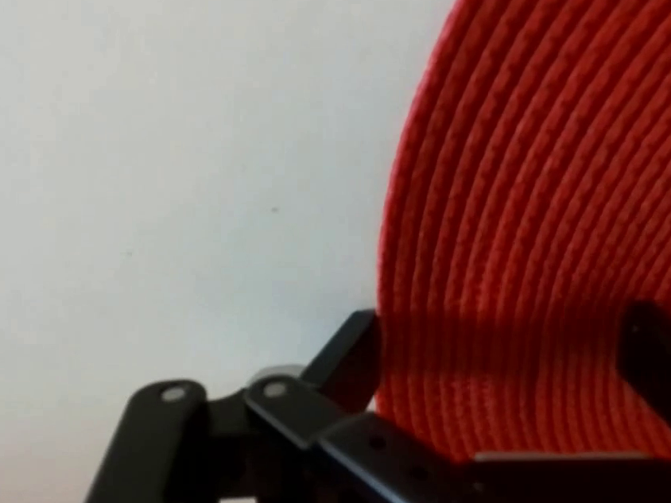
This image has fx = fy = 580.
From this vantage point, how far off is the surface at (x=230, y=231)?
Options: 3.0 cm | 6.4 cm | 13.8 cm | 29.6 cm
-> 13.8 cm
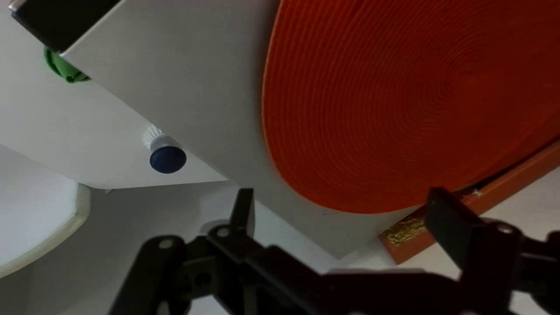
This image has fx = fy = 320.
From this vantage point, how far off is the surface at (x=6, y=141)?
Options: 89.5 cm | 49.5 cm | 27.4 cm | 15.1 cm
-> 49.5 cm
